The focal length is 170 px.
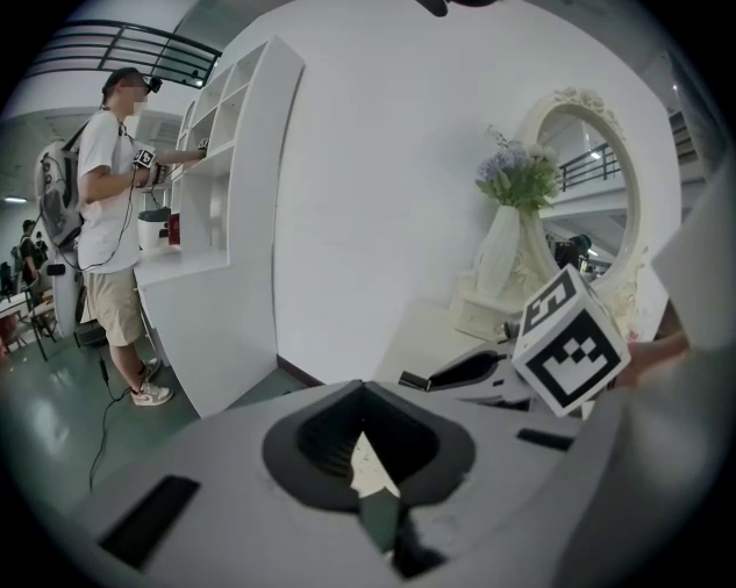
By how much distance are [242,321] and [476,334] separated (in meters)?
0.948

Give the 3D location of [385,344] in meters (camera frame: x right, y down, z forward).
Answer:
(0.071, 0.207, 0.698)

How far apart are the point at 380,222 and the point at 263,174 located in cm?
58.5

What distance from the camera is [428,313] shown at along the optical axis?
463mm

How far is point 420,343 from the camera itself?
0.321 m

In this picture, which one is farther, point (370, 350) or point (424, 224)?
point (370, 350)

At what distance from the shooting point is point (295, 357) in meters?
0.975

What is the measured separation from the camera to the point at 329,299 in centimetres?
75.3

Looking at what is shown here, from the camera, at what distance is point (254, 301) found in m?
0.794

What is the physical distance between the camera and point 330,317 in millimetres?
776

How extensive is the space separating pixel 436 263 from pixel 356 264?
11.43 inches

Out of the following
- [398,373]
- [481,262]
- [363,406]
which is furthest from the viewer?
[481,262]

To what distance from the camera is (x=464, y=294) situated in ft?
1.227

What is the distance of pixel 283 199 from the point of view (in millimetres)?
721

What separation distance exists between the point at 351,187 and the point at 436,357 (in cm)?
61.1

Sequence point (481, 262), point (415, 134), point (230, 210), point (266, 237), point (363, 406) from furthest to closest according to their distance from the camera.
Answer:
point (266, 237), point (230, 210), point (415, 134), point (481, 262), point (363, 406)

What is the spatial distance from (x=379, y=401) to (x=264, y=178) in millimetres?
928

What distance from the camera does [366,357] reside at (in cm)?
75.4

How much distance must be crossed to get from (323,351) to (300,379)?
369 mm

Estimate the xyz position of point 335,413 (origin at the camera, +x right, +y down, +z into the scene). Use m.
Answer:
(-0.016, 0.060, 0.077)

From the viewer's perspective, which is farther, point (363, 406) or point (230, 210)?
point (230, 210)

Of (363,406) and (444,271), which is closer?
(363,406)

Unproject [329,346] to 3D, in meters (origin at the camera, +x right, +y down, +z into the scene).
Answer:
(-0.188, 0.261, 0.830)
